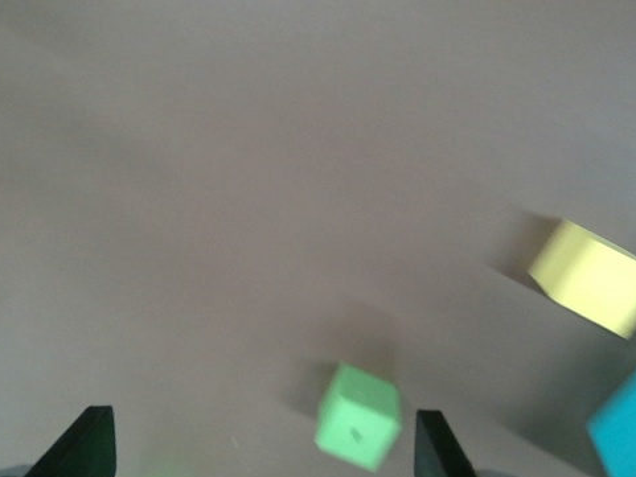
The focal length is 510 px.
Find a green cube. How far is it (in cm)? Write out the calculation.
Pixel: (356, 414)
Edge pixels: (342, 458), (377, 377)
Apparent size = √((377 − 342)² + (458 − 377)²) = 88 px
Real size ≈ 8.6 cm
Distance from the camera = focal length × real size / apparent size = 510 × 8.6 / 88 = 49.8 cm
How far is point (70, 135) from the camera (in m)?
0.490
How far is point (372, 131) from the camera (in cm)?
45.7
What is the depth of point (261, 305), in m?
0.520
